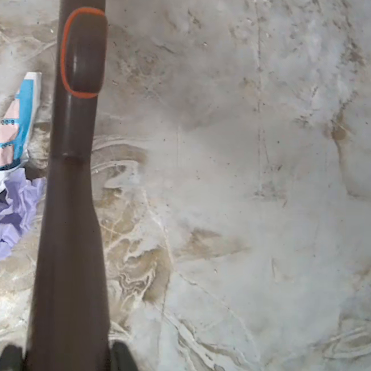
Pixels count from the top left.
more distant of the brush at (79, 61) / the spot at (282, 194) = the spot at (282, 194)
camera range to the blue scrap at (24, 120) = 9.9 in
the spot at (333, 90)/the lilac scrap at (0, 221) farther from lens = the spot at (333, 90)
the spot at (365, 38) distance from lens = 14.6 in
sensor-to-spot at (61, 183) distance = 5.2 in
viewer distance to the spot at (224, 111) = 12.8 in
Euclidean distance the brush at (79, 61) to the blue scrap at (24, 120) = 5.6 in
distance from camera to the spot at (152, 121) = 11.7 in
